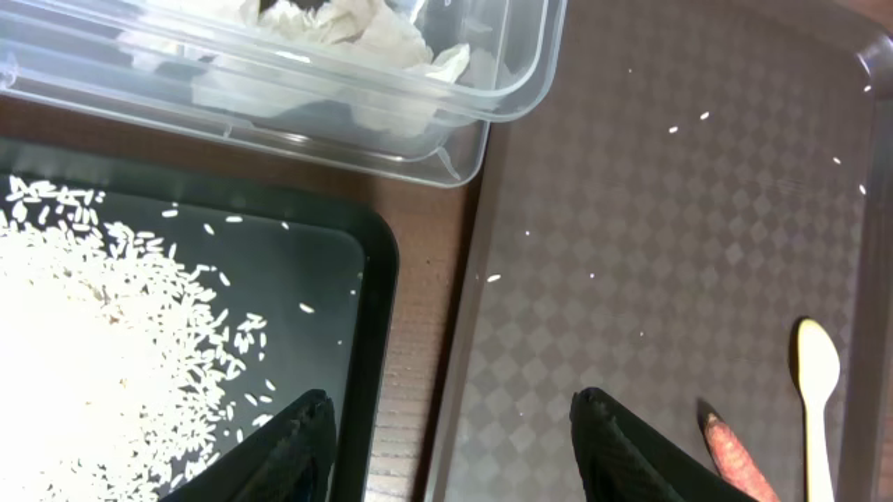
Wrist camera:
To back off from the pale yellow spoon at x=816, y=353, should the gripper head right or left in the camera's view?
Left.
Of the two sideways gaps around the brown tray at x=684, y=225, is the gap to the left border the smaller one?
No.
